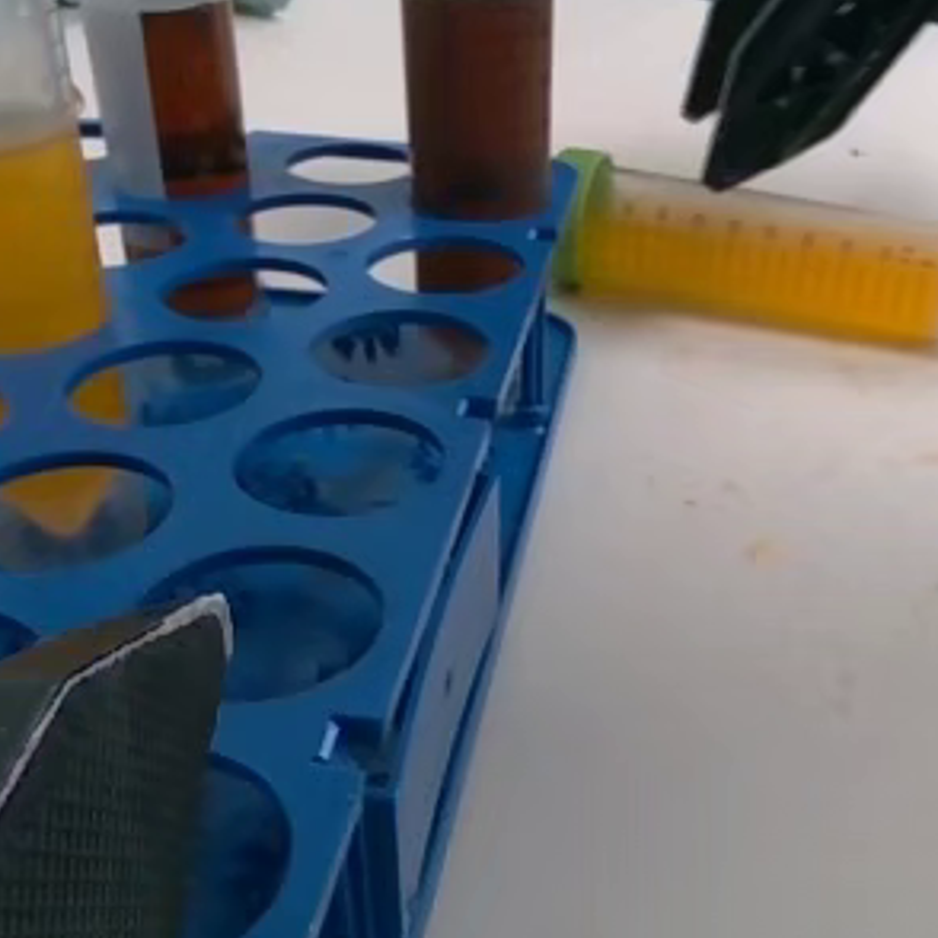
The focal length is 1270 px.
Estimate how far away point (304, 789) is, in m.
0.12
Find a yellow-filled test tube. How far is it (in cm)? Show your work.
Position in the image: (754, 256)
Edges: (758, 322), (786, 197)
Apparent span = sqrt((786 - 758)^2 + (322 - 197)^2) = 128 px
Physical span ≈ 3.2 cm
Distance = focal length * physical span / apparent span = 1270 * 3.2 / 128 = 31.8 cm
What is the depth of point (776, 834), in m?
0.18
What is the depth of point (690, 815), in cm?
17.9
